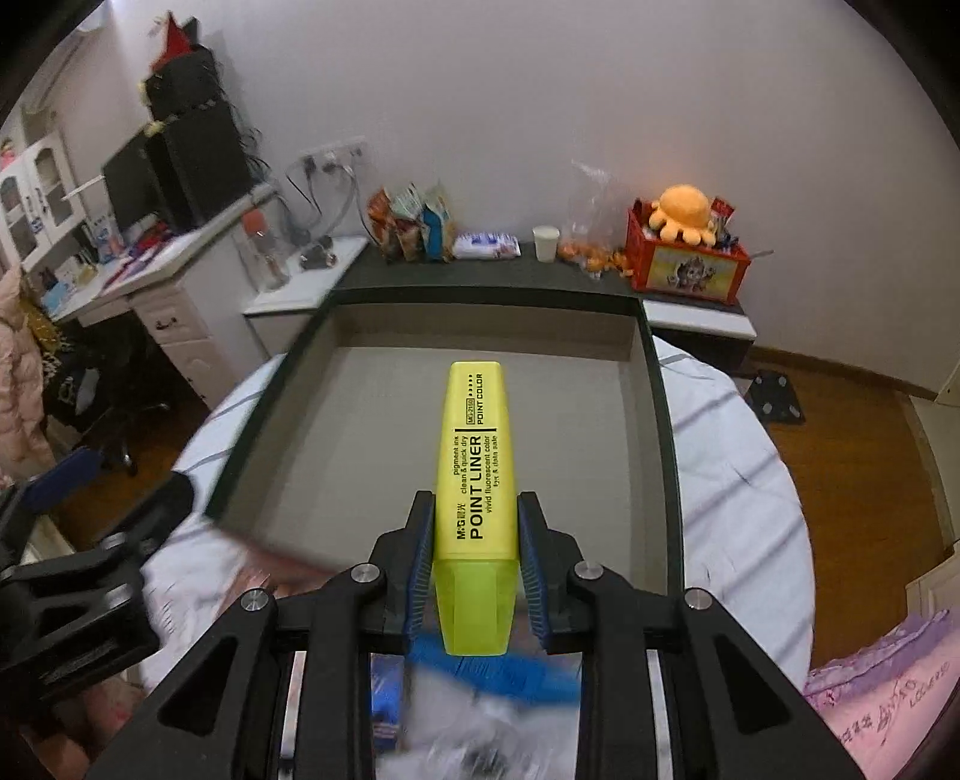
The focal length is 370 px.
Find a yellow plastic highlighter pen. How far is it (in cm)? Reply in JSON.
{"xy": [474, 537], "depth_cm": 10.5}
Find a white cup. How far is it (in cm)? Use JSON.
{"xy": [545, 236], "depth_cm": 94.4}
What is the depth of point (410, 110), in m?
0.78
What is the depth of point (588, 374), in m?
0.30
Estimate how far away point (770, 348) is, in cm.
116.4
